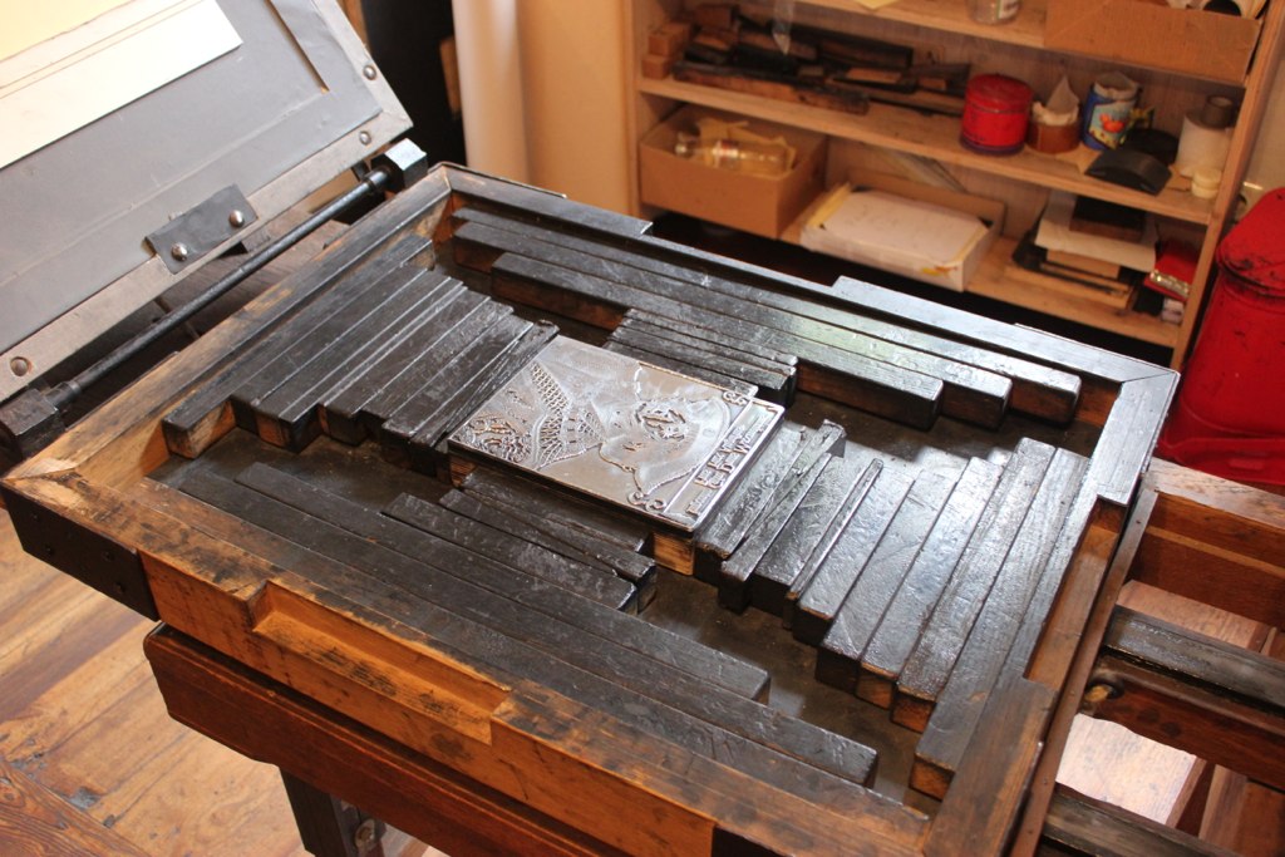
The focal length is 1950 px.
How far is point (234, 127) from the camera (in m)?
1.957
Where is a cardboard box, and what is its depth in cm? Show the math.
Location: (894, 220)
Edge pixels: (808, 217), (994, 240)
Size in pixels = sqrt((994 - 808)**2 + (240 - 217)**2) = 187 px
Actual size ~ 26.4 cm
Distance from the camera = focal length * actual size / size in pixels = 1950 * 26.4 / 187 = 275.3 cm
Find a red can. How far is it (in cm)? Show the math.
Location: (995, 114)
Edge pixels: (986, 153), (1004, 75)
Size in pixels = sqrt((1004 - 986)**2 + (153 - 75)**2) = 80 px
Actual size ~ 10.6 cm
Distance from the camera = focal length * actual size / size in pixels = 1950 * 10.6 / 80 = 258.4 cm
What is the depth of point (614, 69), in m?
2.840
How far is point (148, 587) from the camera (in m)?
1.708
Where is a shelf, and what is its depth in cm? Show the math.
Location: (931, 143)
Edge pixels: (639, 82), (1210, 212)
Size in pixels = sqrt((1210 - 639)**2 + (212 - 82)**2) = 586 px
Actual size ~ 80.6 cm
Distance from the camera = focal length * actual size / size in pixels = 1950 * 80.6 / 586 = 268.2 cm
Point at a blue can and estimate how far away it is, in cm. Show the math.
Location: (1109, 111)
Edge pixels: (1094, 148), (1121, 73)
Size in pixels = sqrt((1121 - 1094)**2 + (148 - 73)**2) = 80 px
Actual size ~ 10.4 cm
Distance from the camera = focal length * actual size / size in pixels = 1950 * 10.4 / 80 = 253.5 cm
